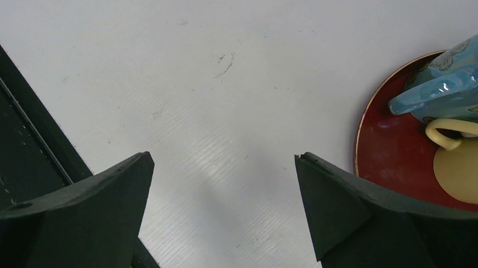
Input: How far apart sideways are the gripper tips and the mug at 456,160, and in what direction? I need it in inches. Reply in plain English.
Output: Probably 10.4 in right.
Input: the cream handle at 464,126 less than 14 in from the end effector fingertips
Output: yes
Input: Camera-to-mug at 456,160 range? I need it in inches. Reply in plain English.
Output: About 11.5 in.
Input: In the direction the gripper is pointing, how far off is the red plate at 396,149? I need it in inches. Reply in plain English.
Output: Roughly 4.1 in.
